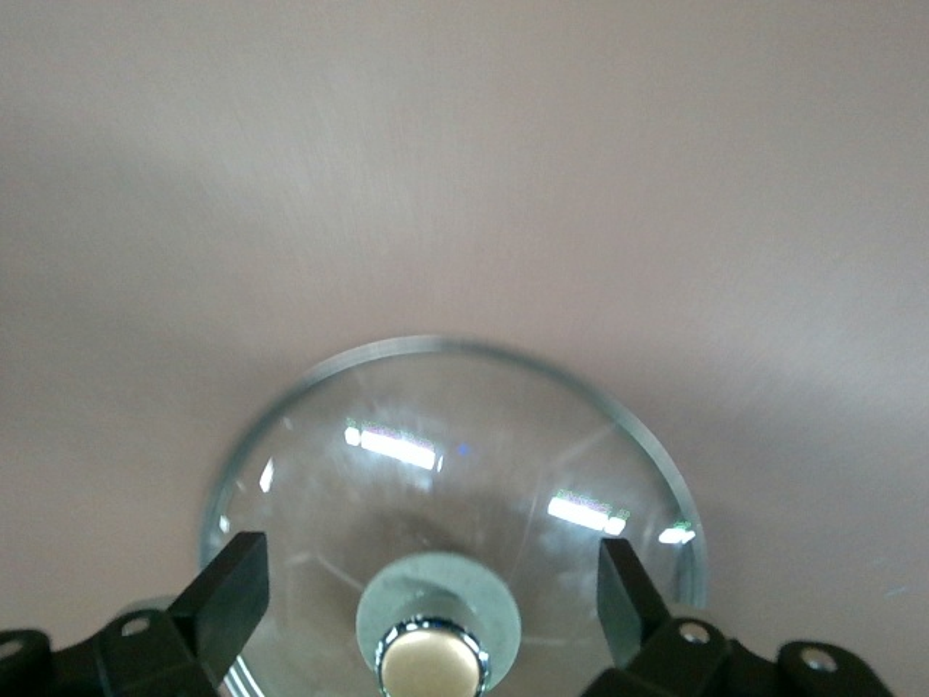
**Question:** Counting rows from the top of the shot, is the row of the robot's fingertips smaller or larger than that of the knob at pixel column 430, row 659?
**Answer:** Smaller.

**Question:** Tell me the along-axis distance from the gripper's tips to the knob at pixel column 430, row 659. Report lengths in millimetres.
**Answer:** 46 millimetres.

